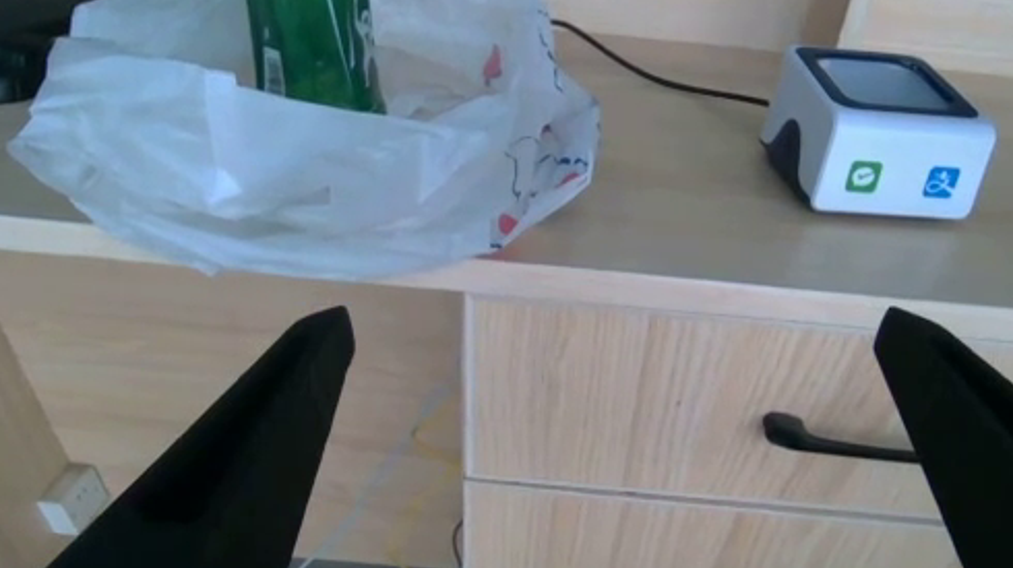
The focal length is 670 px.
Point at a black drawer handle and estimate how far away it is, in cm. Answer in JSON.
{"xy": [788, 434], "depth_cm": 36.3}
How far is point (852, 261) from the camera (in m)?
0.337
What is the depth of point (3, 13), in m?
0.528
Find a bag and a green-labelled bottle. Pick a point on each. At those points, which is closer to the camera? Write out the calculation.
Bag: pixel (242, 178), depth: about 20.3 cm
Green-labelled bottle: pixel (311, 19), depth: about 32.7 cm
Compare the depths: 20.3 < 32.7
Closer: bag
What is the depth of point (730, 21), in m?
0.690
